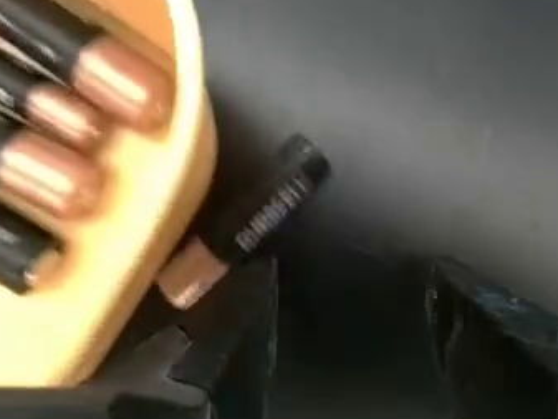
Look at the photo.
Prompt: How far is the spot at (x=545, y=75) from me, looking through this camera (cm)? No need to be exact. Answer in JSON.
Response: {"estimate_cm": 12}

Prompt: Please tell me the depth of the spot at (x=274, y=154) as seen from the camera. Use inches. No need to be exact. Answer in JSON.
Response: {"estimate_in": 5}

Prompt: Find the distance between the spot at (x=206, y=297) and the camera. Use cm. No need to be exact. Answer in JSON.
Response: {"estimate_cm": 9}

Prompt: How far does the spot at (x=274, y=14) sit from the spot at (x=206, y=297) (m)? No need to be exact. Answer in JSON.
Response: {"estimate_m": 0.07}

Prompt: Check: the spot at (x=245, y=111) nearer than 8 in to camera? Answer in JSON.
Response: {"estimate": true}

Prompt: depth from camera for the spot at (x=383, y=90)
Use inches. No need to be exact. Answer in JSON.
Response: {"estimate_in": 5}

